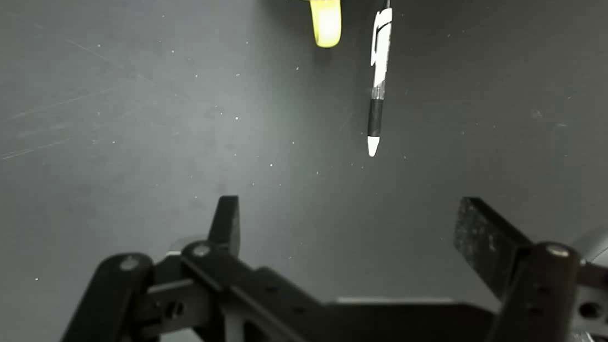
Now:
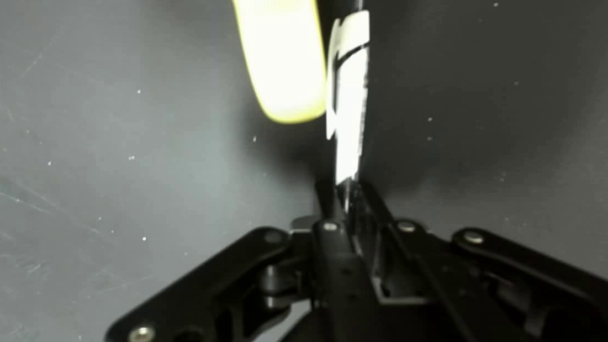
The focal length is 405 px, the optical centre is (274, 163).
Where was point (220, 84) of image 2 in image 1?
[284, 41]
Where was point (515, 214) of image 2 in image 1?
[412, 111]
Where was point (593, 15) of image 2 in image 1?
[440, 22]
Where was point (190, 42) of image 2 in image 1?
[273, 21]
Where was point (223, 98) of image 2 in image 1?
[284, 48]
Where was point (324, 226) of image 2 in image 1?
on the gripper
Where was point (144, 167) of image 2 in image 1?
[242, 80]
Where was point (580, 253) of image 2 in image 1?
[441, 132]
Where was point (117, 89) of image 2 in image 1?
[236, 41]
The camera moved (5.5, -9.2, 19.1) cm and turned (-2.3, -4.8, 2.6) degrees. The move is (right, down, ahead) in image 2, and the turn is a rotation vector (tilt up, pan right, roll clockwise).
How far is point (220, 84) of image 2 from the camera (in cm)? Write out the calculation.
Match in image 1: (284, 41)
Lens distortion: small
With the camera's turn undone = (284, 41) rotated by (2.3, 4.8, -2.6) degrees = (312, 21)
Disparity in x = 312 - 220 = 92 px
Pixels from centre = 312 - 274 = 38 px
Depth = (focal length * move right - pixels from centre * move ahead) / disparity = (405 * 5.5 - 38 * 19.1) / 92 = (2227.5 - 725.8) / 92 = 1501.7 / 92 = 16.3 cm
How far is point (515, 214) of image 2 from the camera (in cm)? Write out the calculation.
Match in image 1: (412, 111)
Lens distortion: small
With the camera's turn undone = (412, 111) rotated by (2.3, 4.8, -2.6) degrees = (449, 85)
Disparity in y = 85 - 214 = -129 px
Pixels from centre = 85 - 163 = -78 px
Depth = (focal length * move down - pixels from centre * move ahead) / disparity = (405 * (-9.2) - (-78) * 19.1) / (-129) = (-3726 - (-1489.8)) / (-129) = -2236.2 / (-129) = 17.3 cm
